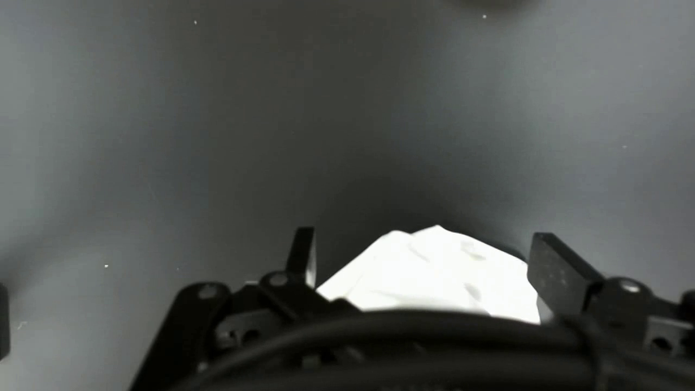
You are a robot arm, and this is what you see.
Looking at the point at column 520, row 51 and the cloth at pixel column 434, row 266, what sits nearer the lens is the point at column 520, row 51.
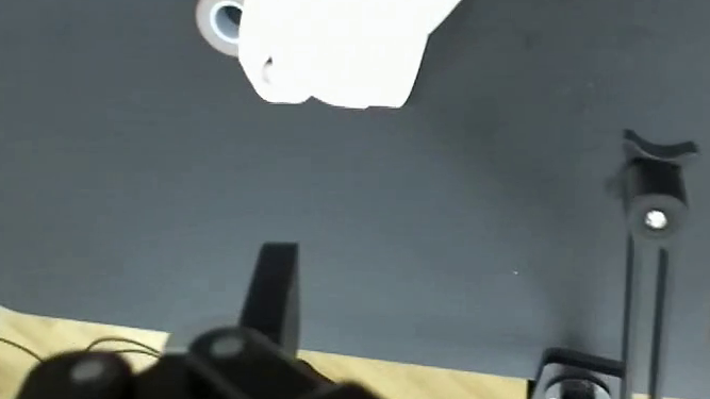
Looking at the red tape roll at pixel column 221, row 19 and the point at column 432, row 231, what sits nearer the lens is the red tape roll at pixel column 221, row 19.
